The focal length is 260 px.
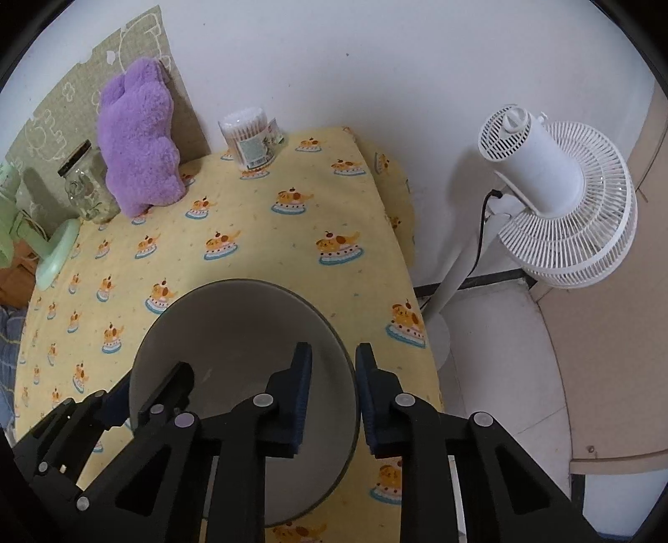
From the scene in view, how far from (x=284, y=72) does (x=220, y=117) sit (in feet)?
0.376

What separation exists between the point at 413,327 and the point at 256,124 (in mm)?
265

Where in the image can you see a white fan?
[555,196]

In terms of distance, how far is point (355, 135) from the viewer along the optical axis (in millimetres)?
354

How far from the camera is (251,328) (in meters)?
0.141

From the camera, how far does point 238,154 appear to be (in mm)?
268

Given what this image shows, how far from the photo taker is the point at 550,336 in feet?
2.633

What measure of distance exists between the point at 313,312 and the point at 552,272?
0.343 m

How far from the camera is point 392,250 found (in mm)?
217

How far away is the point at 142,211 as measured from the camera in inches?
11.02

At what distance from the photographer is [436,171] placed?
1.425ft

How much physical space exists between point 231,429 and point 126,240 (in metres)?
0.336

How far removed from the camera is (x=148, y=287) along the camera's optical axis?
221mm

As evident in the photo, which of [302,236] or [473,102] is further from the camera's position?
[473,102]

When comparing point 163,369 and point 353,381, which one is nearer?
point 353,381

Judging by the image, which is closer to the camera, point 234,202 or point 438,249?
point 234,202

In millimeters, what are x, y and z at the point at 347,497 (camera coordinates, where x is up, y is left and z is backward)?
(-138, -10, -127)

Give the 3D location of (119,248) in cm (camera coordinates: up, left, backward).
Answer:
(5.2, 29.0, -25.8)
